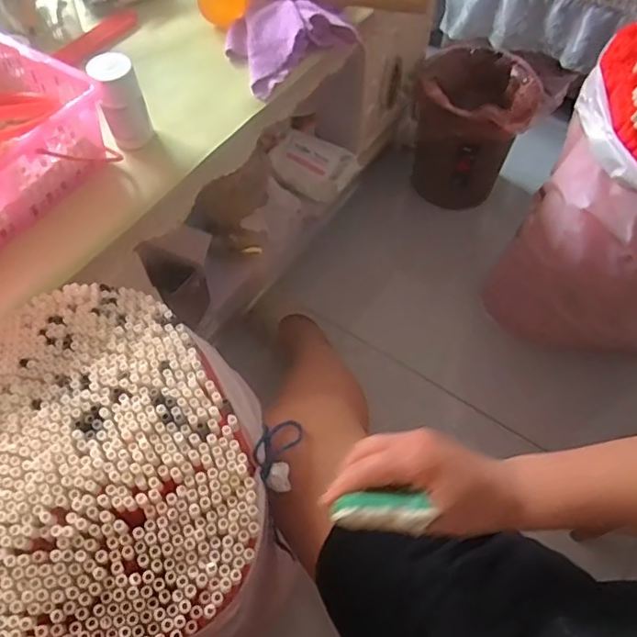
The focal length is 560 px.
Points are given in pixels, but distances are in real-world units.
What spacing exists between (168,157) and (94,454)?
382mm

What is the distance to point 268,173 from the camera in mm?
1019

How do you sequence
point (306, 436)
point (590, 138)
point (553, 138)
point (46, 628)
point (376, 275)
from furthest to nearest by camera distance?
point (376, 275) → point (553, 138) → point (590, 138) → point (306, 436) → point (46, 628)

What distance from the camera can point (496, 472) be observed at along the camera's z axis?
15.66 inches

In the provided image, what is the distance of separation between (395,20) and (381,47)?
1.96 inches

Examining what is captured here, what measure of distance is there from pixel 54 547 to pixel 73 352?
163mm

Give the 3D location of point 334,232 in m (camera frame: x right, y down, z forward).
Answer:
(0.041, -0.217, 1.413)

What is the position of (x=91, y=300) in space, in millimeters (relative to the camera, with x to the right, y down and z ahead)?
(-217, -17, 532)

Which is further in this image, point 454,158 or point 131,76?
point 454,158

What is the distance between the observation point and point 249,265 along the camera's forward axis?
103.4 centimetres

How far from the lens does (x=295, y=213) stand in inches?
41.93

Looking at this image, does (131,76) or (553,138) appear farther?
(553,138)

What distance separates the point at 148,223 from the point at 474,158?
0.726 metres

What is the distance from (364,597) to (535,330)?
0.703m

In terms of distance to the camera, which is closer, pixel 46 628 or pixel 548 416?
pixel 46 628

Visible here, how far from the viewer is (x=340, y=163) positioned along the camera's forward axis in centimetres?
109.0

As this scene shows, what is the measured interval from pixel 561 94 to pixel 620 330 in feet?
1.861

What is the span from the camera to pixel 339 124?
3.503ft

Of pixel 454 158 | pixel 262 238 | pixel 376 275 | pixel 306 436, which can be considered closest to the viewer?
pixel 306 436

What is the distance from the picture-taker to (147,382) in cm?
46.9

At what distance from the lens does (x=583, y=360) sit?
1.189 metres

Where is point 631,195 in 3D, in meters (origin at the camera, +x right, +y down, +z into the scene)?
(0.379, -0.149, 0.675)

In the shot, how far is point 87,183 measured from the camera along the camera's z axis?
25.12 inches
